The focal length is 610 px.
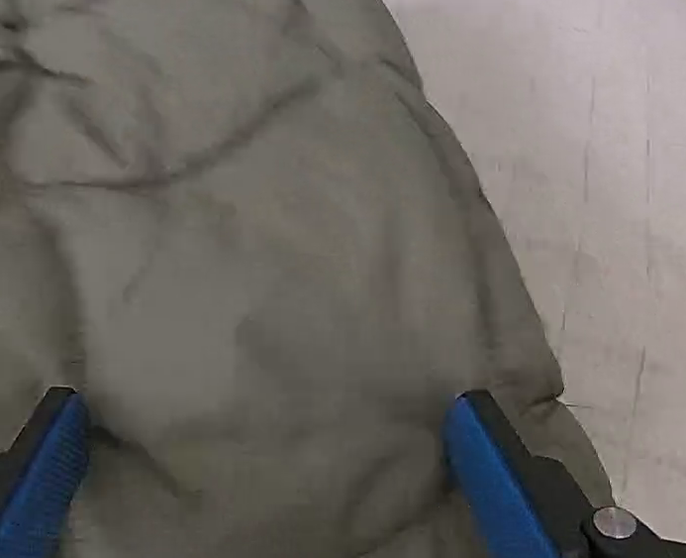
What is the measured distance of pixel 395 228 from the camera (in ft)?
0.41

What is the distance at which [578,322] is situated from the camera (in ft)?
0.71

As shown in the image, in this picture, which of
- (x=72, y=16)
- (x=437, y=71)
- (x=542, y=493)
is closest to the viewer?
(x=542, y=493)

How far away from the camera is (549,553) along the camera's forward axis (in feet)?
0.23

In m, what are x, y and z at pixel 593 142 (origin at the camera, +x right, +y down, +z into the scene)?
(0.123, -0.064, 0.275)

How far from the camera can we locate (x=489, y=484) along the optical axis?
0.09m

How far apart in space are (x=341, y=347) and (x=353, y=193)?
34 millimetres

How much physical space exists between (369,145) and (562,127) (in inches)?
7.13

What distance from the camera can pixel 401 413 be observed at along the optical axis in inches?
4.43

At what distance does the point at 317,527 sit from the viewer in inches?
4.06

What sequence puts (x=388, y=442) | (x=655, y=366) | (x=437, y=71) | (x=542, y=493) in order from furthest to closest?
(x=437, y=71)
(x=655, y=366)
(x=388, y=442)
(x=542, y=493)

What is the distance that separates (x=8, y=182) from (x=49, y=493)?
8.2 cm

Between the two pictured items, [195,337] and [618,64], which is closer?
[195,337]

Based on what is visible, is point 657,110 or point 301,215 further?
point 657,110

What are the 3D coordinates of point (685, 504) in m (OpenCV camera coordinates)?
(0.121, 0.079, 0.178)

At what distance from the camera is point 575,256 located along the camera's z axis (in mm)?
235

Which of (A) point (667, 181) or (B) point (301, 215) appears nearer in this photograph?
(B) point (301, 215)

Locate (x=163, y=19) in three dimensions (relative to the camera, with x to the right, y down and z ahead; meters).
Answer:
(-0.049, -0.073, 0.155)

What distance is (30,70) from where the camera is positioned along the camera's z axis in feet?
0.49

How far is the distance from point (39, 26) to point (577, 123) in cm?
24.3

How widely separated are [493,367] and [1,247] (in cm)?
10.7

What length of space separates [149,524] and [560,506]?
6.8cm

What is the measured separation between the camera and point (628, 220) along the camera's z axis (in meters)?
0.25
